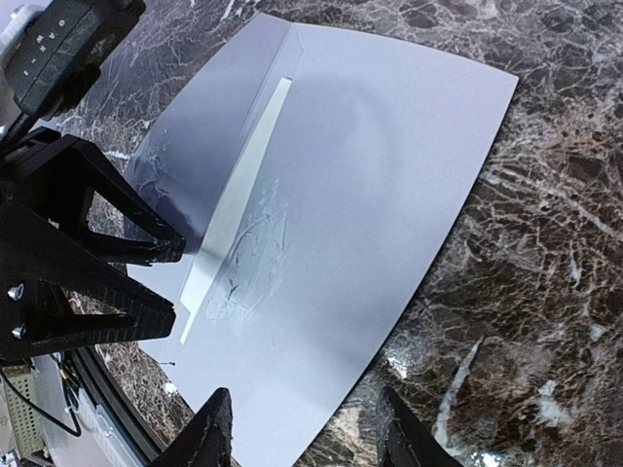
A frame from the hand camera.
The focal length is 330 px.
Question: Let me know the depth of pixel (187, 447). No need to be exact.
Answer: About 6 cm from the camera.

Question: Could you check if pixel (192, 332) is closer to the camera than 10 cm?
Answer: no

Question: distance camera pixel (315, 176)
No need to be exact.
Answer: Approximately 14 cm.

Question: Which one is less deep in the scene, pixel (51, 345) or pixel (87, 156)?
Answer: Pixel (51, 345) is the nearer one.

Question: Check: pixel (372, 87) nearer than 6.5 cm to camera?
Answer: no

